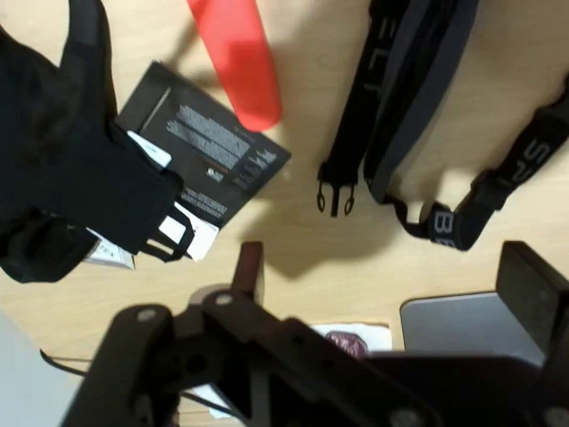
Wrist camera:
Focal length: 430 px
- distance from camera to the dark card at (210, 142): 0.357 metres
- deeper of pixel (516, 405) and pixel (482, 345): Pixel (482, 345)
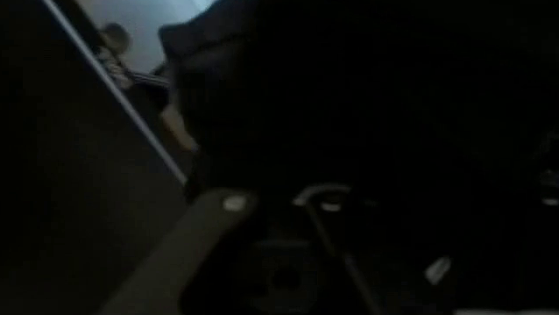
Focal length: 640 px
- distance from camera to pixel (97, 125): 0.378 metres
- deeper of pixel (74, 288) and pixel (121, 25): Pixel (121, 25)
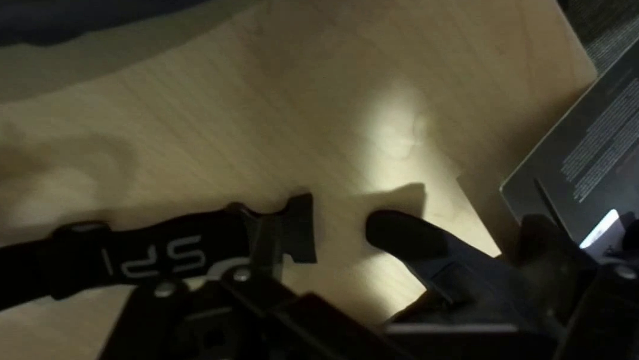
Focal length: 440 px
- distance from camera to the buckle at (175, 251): 0.189 metres
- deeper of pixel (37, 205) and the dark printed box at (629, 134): The dark printed box at (629, 134)
